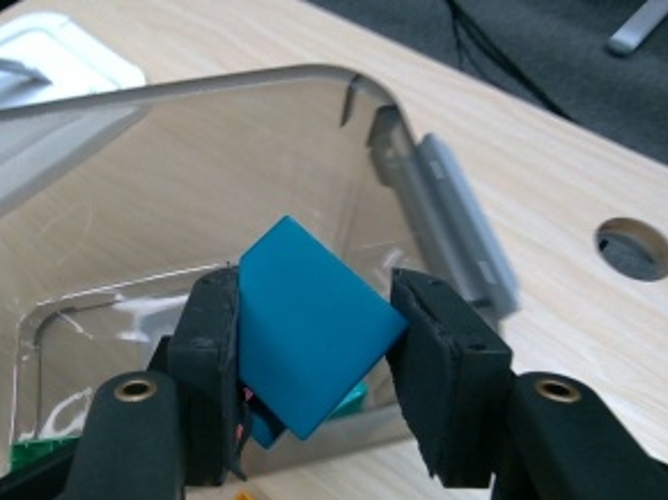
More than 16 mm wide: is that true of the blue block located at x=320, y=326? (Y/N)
Y
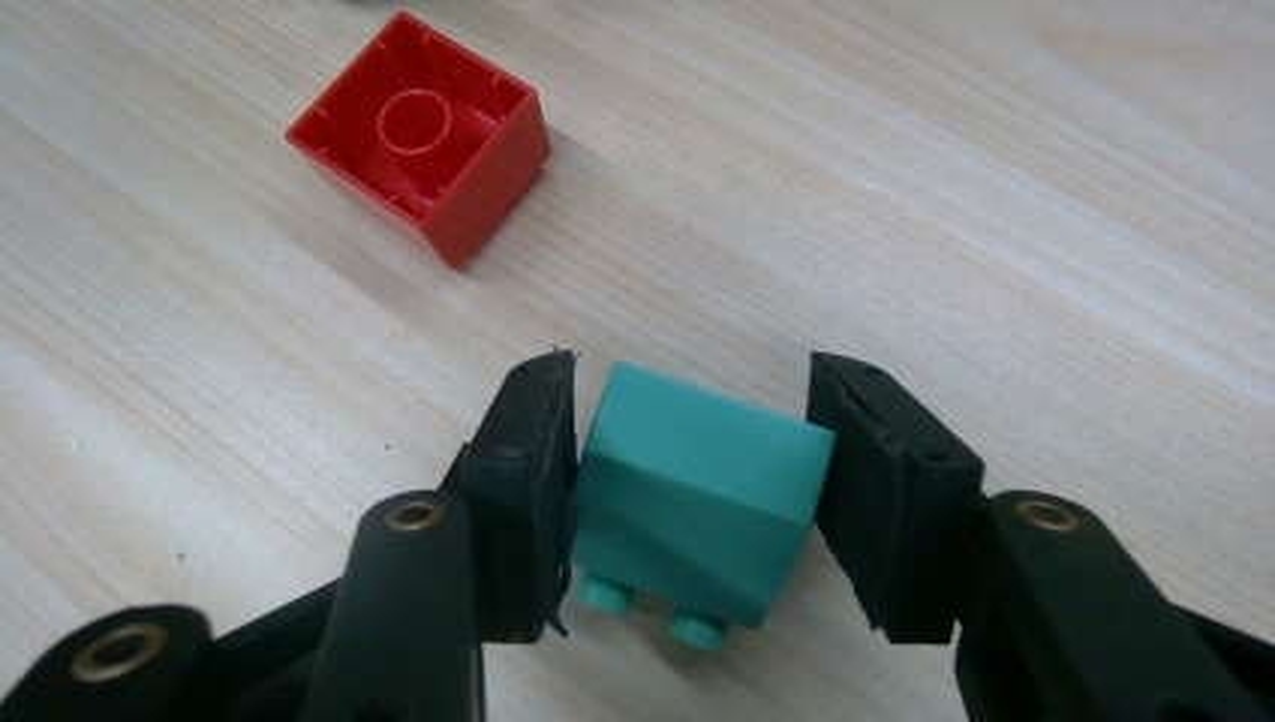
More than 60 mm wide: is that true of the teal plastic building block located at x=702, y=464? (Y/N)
N
